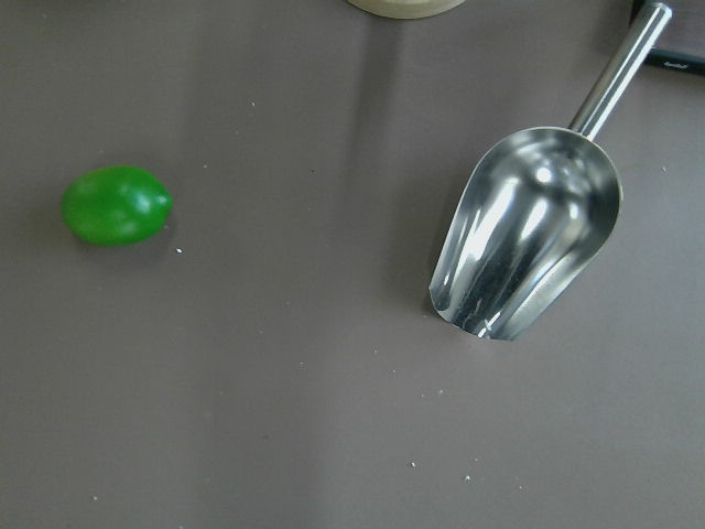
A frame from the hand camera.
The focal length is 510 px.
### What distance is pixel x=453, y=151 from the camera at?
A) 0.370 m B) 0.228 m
A) 0.370 m

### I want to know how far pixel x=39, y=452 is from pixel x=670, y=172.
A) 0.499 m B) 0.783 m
A) 0.499 m

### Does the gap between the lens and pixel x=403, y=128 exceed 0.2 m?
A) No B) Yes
B) Yes

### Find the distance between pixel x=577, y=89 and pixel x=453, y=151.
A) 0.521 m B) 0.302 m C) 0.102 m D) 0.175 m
C) 0.102 m

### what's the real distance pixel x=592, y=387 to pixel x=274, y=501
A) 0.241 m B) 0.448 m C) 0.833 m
A) 0.241 m

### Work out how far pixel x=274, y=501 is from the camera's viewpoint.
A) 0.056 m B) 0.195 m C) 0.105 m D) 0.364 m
D) 0.364 m

